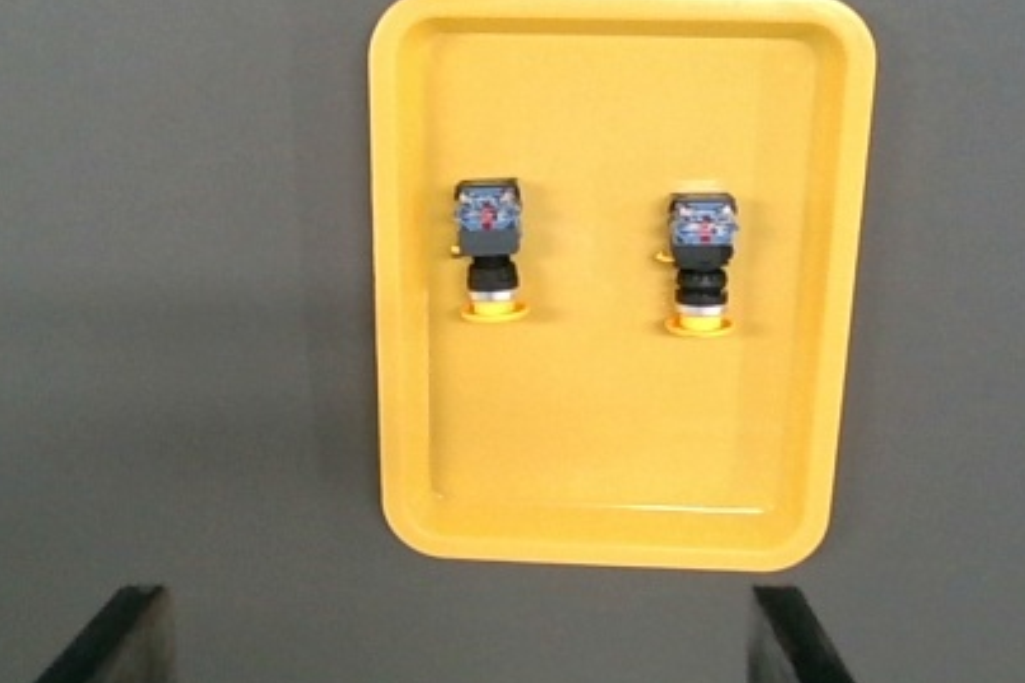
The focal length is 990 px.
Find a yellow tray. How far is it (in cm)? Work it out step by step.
Position in the image: (569, 435)
Opposite edges: (377, 275), (851, 284)
Apparent span = √((851 - 377)² + (284 - 275)²) = 474 px
Actual span ≈ 26.5 cm
Distance = focal length · actual span / apparent span = 990 · 26.5 / 474 = 55.3 cm
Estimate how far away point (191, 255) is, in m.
0.592
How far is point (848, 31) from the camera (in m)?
0.506
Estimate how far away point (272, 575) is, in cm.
64.4
